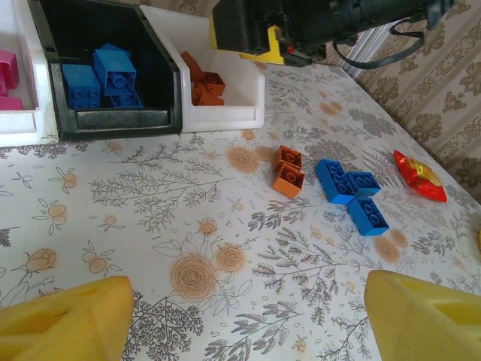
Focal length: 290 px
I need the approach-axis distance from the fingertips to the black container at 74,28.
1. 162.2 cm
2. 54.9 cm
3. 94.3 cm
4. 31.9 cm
4. 31.9 cm
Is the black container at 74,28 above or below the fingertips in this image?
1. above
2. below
1. above
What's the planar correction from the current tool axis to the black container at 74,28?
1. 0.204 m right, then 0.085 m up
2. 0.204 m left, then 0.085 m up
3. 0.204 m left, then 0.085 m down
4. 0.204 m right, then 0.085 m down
2. 0.204 m left, then 0.085 m up
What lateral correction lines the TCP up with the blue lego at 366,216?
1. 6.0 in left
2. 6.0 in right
2. 6.0 in right
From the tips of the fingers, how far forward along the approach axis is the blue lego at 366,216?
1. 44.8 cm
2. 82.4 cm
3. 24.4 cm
3. 24.4 cm
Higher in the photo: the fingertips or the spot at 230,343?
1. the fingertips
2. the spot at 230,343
1. the fingertips
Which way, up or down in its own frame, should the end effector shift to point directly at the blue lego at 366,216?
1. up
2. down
2. down
